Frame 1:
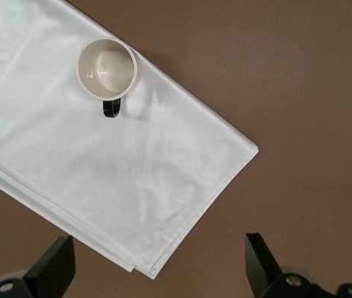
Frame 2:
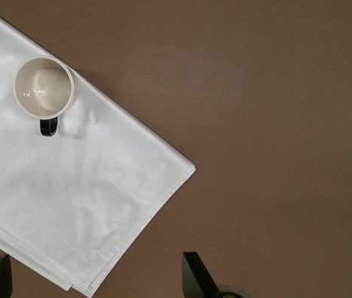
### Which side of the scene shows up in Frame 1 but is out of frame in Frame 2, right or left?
left

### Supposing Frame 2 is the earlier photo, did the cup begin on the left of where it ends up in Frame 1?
yes

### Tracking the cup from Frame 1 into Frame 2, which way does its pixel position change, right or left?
left

